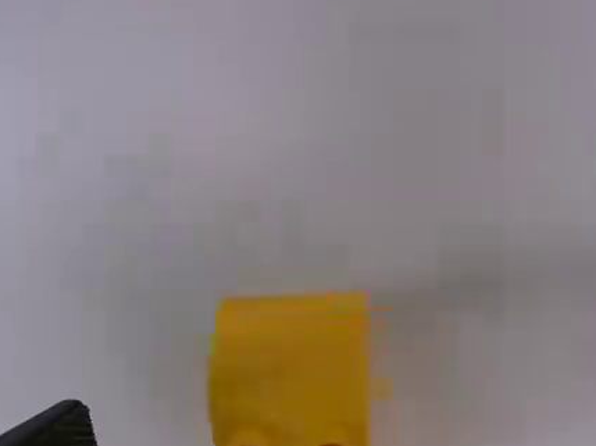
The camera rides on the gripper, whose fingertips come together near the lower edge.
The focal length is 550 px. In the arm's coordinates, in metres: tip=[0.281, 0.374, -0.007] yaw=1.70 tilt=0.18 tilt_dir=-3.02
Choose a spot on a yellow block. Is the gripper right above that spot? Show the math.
Yellow block: pixel (295, 424)
Spot straight below the gripper: (354, 410)
Gap right in the image ~ -0.011 m
Gap up in the image ~ -0.003 m
Image right, in the arm's axes = (cos(yaw), sin(yaw)) = (cos(1.70), sin(1.70)) = (-0.129, 0.992)
Image up, in the arm's axes = (-sin(yaw), cos(yaw)) = (-0.992, -0.129)
Move = gap right * image right + gap up * image up = -0.011 * (-0.129, 0.992) + (-0.003) * (-0.992, -0.129) = (0.004, -0.011) m
Goal = tip + move = (0.281, 0.374) + (0.004, -0.011) = (0.285, 0.363) m
Length of the move = sqrt(0.004**2 + (-0.011)**2) = 0.012 m
Lined up (within 0.02 m)? 0.012 < 0.02, so yes
